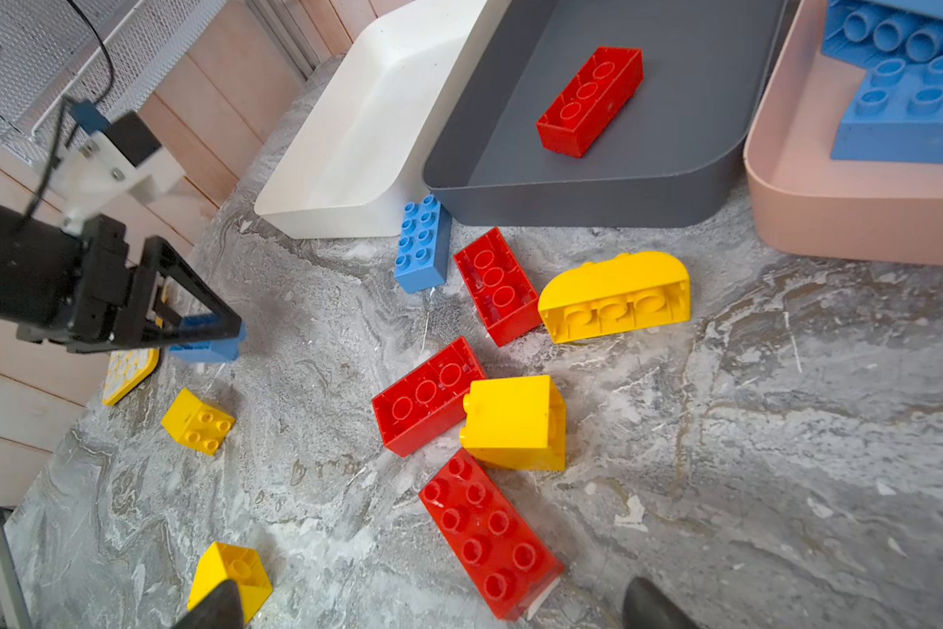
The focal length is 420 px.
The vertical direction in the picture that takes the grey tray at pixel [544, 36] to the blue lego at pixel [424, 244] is down.
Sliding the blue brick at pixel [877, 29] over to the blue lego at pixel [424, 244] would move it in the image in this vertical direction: down.
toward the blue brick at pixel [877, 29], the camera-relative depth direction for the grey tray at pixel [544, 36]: closer
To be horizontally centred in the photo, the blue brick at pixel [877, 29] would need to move left.
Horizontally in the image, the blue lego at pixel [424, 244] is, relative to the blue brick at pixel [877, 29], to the left.
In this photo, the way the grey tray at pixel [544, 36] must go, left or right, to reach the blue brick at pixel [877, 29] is right.
